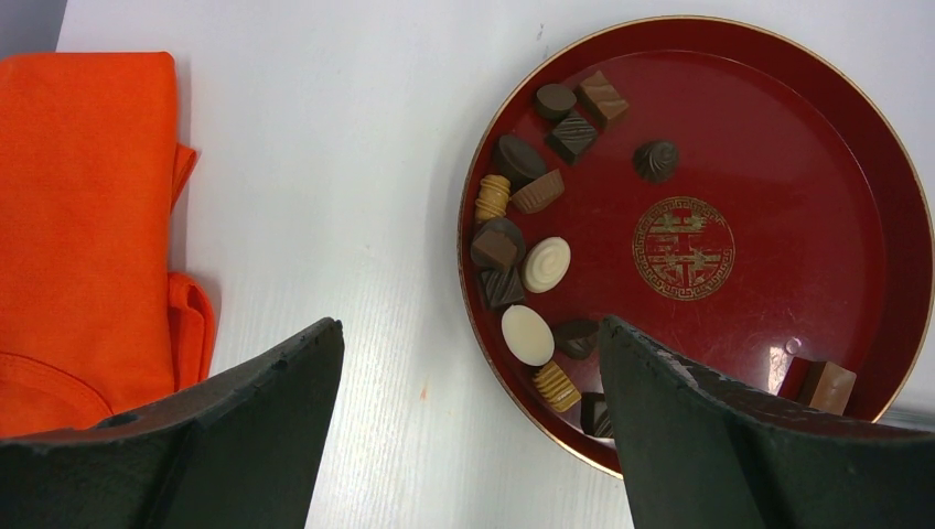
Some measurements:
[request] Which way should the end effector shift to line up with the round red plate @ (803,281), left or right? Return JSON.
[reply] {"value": "right"}
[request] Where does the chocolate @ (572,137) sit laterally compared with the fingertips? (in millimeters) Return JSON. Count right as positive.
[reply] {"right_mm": 67}
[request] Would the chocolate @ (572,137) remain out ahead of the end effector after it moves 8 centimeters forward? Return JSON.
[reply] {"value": true}
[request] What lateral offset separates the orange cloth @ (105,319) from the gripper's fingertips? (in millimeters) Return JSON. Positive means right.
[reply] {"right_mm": -222}
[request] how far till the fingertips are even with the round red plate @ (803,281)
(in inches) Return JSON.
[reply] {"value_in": 4.4}
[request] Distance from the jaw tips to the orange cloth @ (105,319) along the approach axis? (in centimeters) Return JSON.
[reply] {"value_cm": 7.8}
